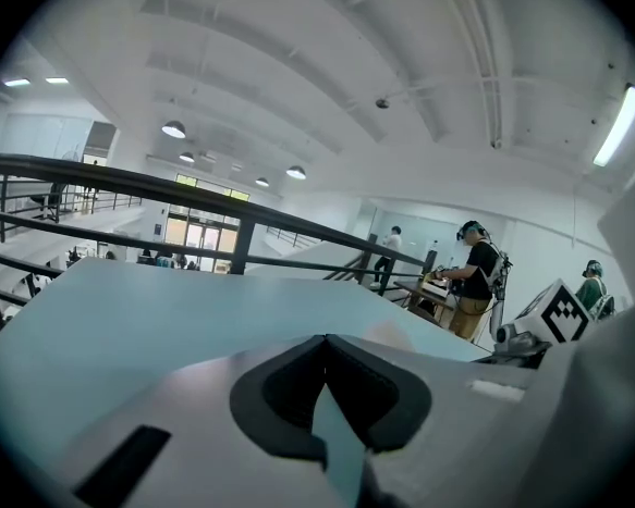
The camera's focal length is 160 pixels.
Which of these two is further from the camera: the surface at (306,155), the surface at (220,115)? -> The surface at (306,155) is farther.
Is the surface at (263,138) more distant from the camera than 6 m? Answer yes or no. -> No
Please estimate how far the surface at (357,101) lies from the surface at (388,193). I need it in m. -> About 2.0 m, straight-line.
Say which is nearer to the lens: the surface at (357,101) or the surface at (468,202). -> The surface at (468,202), I think.
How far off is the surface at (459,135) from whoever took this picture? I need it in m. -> 2.1 m, roughly.
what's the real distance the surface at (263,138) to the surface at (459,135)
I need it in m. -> It's about 4.9 m.
